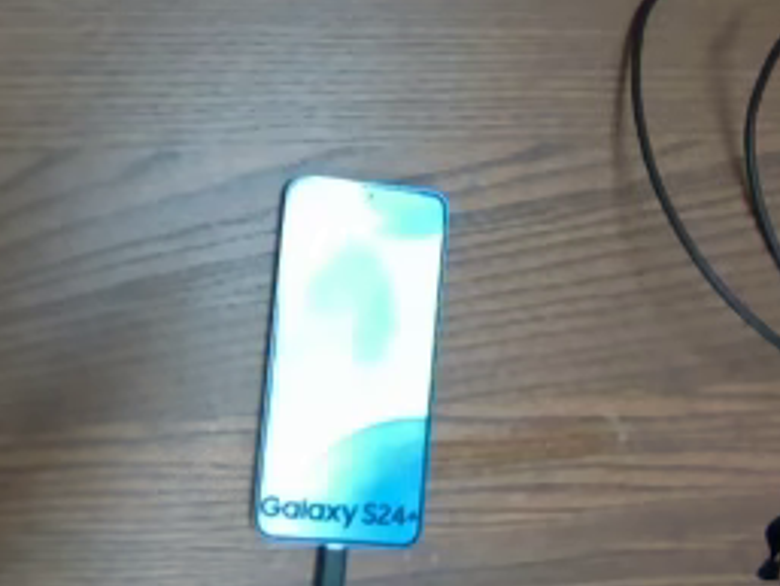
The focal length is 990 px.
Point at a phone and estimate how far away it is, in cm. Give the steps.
Pixel: (359, 262)
Edge pixels: (335, 542), (370, 182)
Apparent size = sqrt((370 - 335)^2 + (542 - 182)^2) = 362 px
True size ≈ 15.9 cm
Depth = focal length * true size / apparent size = 990 * 15.9 / 362 = 43.5 cm
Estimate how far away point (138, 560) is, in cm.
42.3
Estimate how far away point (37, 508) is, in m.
0.419
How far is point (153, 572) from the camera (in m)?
0.424
